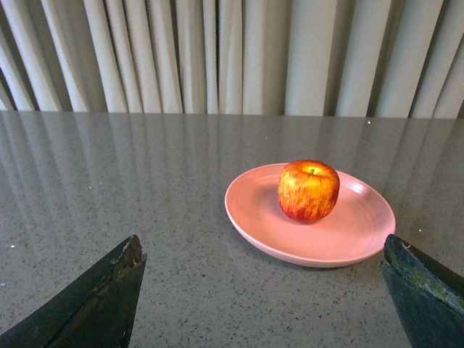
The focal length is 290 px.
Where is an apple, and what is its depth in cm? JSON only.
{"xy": [308, 188], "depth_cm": 30.7}
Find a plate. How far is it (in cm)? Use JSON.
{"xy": [351, 233], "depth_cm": 32.7}
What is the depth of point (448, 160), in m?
0.516
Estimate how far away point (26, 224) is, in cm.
34.1
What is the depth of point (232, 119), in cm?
68.5
